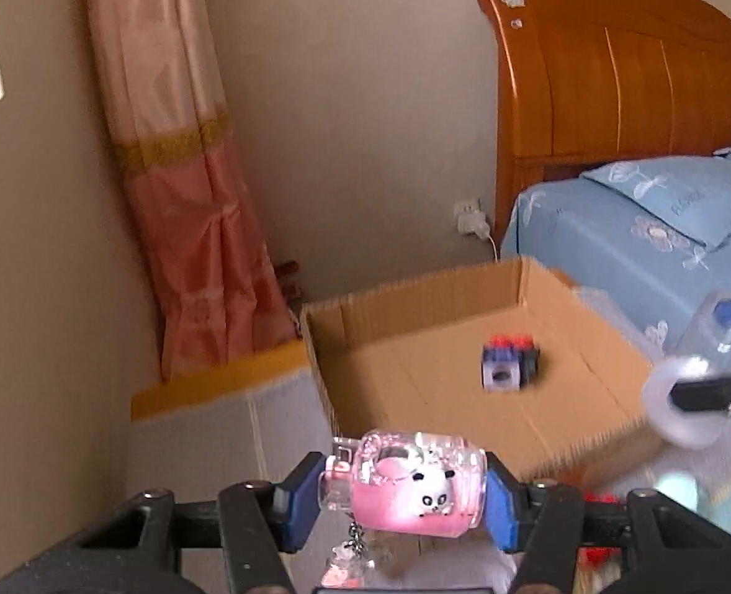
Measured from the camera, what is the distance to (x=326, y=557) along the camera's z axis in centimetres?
29.3

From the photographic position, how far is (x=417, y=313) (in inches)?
18.65

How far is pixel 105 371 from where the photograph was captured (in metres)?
0.530

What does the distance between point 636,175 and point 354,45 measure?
77.2cm

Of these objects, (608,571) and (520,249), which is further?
(520,249)

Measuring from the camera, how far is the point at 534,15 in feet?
3.222

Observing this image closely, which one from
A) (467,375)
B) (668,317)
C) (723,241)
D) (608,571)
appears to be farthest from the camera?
(723,241)

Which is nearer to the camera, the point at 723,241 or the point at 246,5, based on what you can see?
the point at 723,241

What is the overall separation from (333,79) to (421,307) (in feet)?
2.708

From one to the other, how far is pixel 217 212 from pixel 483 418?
2.138ft

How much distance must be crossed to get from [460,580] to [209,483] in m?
0.218

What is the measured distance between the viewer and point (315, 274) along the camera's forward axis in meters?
1.315

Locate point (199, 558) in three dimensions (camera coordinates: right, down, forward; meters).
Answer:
(-0.130, 0.191, 0.292)

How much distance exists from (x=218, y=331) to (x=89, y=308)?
1.057 feet

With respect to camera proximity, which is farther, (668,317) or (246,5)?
(246,5)

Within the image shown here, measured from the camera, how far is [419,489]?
0.396 ft

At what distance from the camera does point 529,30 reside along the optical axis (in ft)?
3.242

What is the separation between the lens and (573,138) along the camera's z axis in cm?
110.1

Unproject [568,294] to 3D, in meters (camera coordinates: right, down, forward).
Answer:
(0.192, -0.006, 0.410)

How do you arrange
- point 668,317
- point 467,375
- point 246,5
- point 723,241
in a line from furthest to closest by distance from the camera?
point 246,5
point 723,241
point 668,317
point 467,375

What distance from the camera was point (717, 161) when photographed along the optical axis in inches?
43.45

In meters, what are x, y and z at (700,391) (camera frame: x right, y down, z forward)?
(0.153, 0.039, 0.168)

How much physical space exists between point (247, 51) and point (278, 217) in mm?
445
